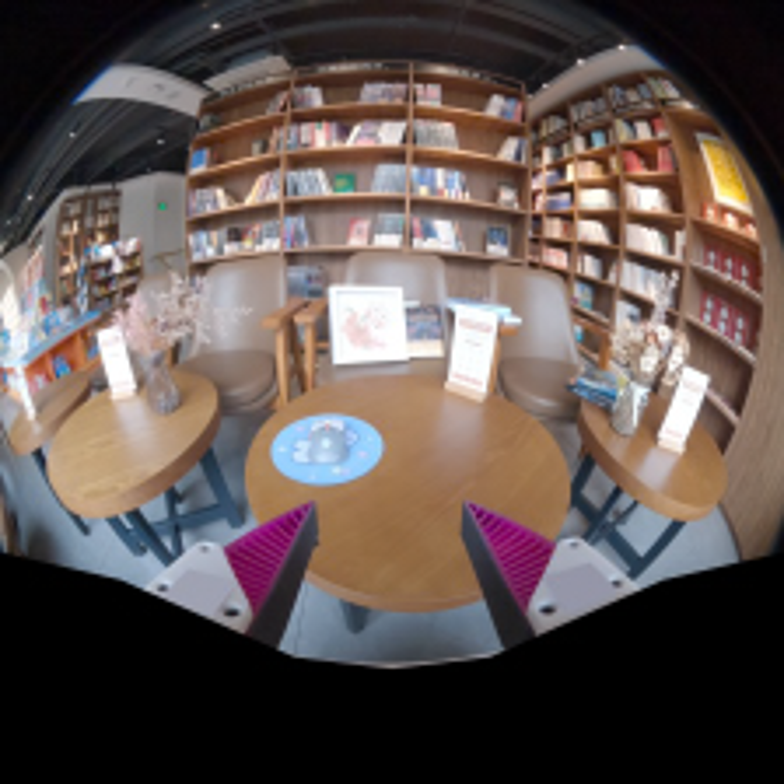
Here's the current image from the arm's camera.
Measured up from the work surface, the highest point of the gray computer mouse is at 4.1 cm.
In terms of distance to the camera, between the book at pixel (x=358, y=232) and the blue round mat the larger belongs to the book.
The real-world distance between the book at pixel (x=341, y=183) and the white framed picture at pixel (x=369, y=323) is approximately 147.5 cm.
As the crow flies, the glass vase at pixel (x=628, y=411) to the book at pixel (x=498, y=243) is 184.6 cm.
